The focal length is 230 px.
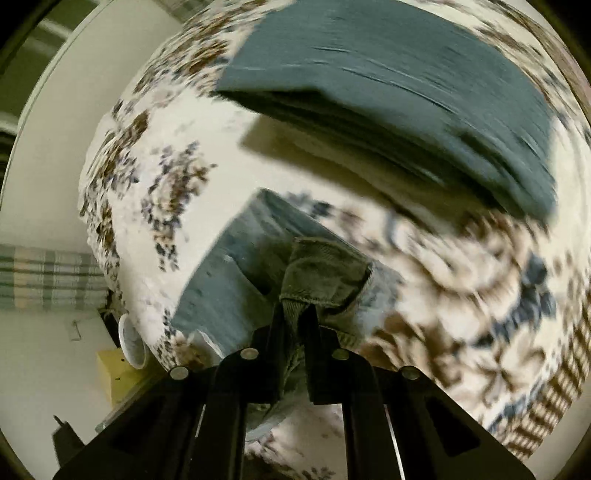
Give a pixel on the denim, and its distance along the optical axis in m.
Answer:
(229, 292), 0.328 m

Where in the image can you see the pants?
(325,281)

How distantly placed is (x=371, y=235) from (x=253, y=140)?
248 millimetres

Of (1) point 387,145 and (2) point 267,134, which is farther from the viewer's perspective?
(2) point 267,134

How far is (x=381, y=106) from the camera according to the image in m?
0.109

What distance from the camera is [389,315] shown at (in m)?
0.248

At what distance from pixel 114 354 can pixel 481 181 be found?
54.76 inches

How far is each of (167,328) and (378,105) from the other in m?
0.508

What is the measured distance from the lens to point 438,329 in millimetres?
221

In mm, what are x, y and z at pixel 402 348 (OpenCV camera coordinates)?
(130, 119, 236)

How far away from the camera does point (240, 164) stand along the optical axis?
351 mm

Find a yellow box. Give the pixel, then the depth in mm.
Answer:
(118, 373), 715 mm

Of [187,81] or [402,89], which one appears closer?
[402,89]

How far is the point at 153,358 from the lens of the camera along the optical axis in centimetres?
88.6

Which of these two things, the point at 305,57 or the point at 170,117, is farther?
the point at 170,117

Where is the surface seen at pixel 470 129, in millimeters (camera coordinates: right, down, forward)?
(102, -70, 88)

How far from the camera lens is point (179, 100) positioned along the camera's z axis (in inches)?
18.16

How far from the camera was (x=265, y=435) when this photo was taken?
300mm

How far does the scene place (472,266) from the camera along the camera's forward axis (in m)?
0.215

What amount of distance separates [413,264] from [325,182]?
15.6 centimetres
